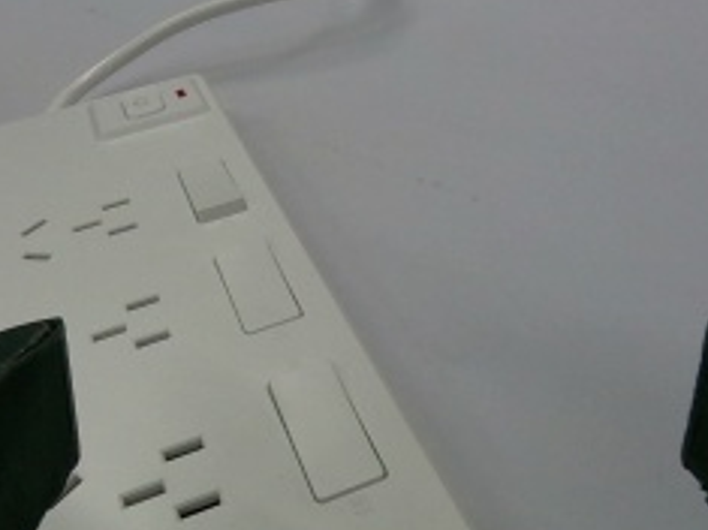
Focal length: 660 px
How far is pixel (555, 260) away from the power strip at (194, 374) (cm)?
Answer:
10.9
Range to the power strip at (194, 374) (cm)?
Answer:
13.6
depth of pixel (664, 254)
[cm]
Answer:
18.9
Estimate the real-world distance between pixel (664, 254) and pixel (251, 200). [cm]
Answer:
11.7
What distance is pixel (164, 293) from the camera at (cm)?
Answer:
15.5
Please report the distance between the lens and pixel (212, 227). [cm]
Answer:
17.2
